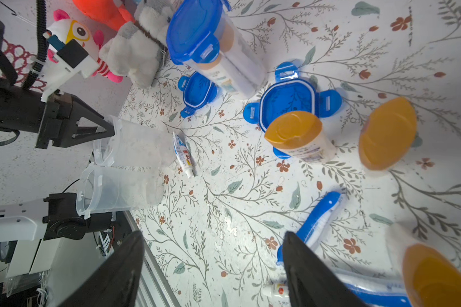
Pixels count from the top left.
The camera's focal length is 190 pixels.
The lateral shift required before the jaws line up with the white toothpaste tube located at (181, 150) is 6.9 centimetres left.
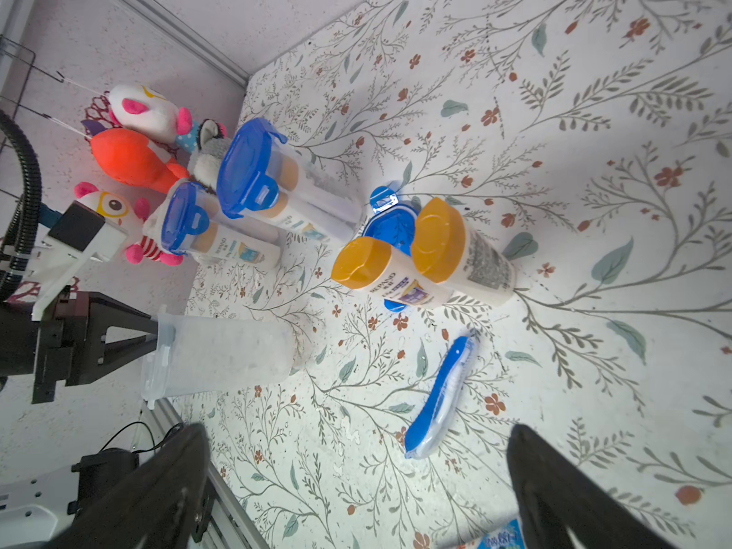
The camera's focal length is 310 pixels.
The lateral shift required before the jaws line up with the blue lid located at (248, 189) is 9.9 centimetres left.
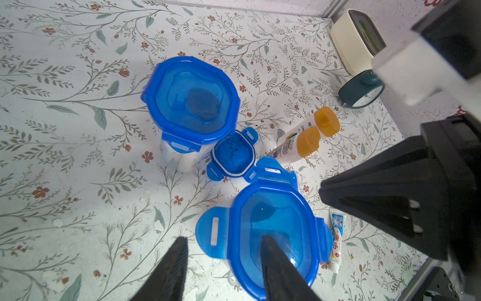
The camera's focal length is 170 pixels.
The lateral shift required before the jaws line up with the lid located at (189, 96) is 3.7 centimetres left.
